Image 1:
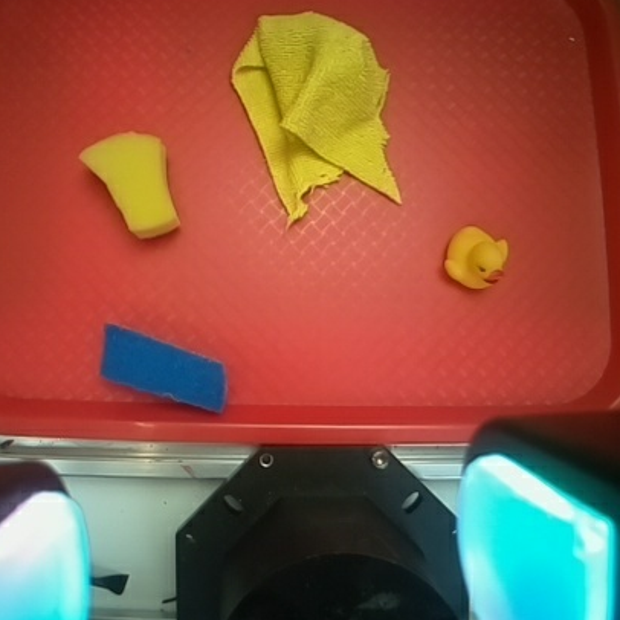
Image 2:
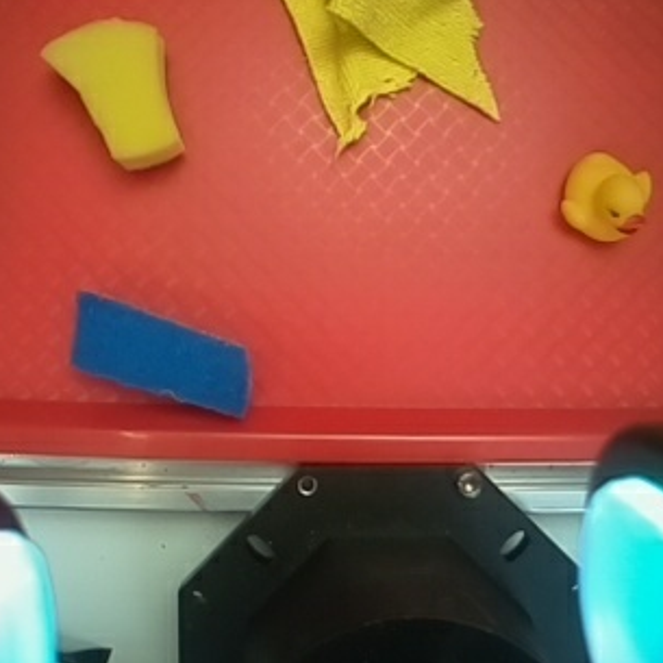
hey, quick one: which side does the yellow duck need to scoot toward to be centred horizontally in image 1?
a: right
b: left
b: left
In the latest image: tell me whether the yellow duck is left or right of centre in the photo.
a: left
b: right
b: right
